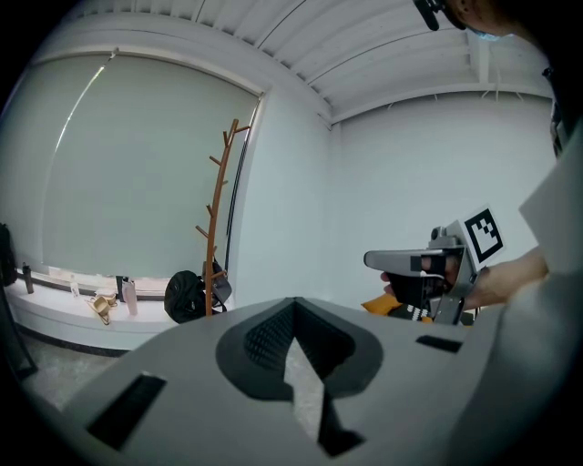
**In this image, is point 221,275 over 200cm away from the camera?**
no

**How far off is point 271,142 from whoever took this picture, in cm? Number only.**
107.3

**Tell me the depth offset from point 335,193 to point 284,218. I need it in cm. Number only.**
-33.4

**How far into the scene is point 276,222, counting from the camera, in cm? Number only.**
117.6

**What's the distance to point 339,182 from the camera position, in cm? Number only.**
158.5

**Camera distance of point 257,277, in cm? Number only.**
109.0

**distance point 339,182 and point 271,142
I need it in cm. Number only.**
93.3

